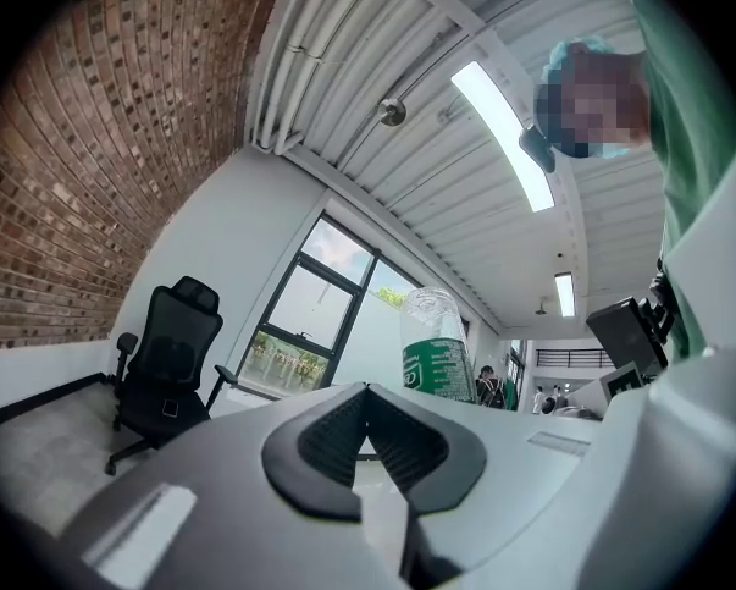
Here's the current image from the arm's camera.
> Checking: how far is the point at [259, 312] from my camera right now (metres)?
1.394 m.
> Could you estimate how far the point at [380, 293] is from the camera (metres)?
2.493 m.
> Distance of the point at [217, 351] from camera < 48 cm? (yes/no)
No.
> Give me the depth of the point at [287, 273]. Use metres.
1.820 m.
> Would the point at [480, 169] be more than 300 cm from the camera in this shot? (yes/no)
No.
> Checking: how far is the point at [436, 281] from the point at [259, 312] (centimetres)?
237.9 cm.
